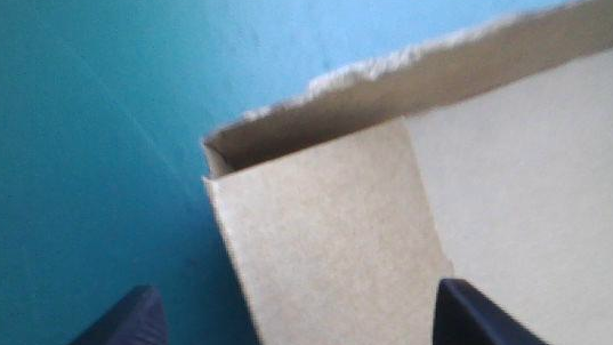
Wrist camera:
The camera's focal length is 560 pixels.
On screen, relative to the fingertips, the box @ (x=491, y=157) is higher.
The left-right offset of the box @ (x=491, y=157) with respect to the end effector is 9.1 centimeters to the right.
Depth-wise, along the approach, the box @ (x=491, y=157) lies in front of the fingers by 14.9 centimeters.
